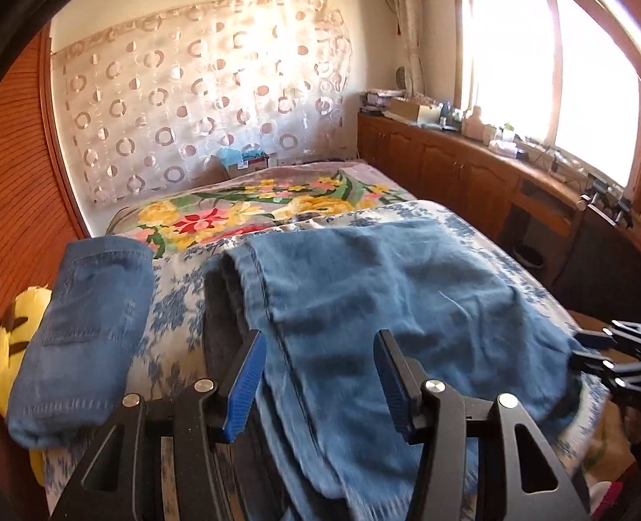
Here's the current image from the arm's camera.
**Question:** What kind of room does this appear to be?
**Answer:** A bedroom

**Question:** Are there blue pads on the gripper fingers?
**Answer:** Yes, there are blue pads on the gripper fingers.

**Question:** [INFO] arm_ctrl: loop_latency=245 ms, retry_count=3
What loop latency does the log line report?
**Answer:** 245 ms

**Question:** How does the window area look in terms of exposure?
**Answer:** Overexposed and very bright

**Question:** Could you estimate how far the flowered blanket located at (x=242, y=205) is from the camera?
**Answer:** 1.05 m

